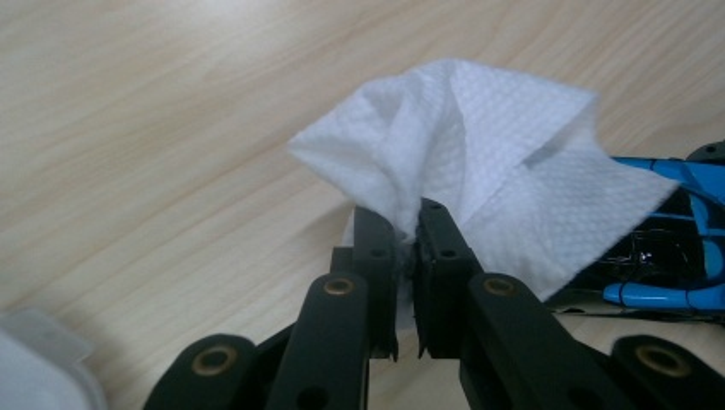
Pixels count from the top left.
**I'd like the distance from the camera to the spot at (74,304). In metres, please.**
It's 0.136 metres away.

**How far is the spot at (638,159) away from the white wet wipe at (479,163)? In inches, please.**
The distance is about 4.0 inches.

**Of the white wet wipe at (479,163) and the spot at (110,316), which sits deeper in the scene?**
I think the spot at (110,316).

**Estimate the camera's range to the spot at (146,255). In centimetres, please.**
It's 14.5 centimetres away.

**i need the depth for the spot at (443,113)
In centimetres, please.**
The depth is 9.5 centimetres.

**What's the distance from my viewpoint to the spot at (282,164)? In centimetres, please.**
The camera is 16.5 centimetres from the spot at (282,164).

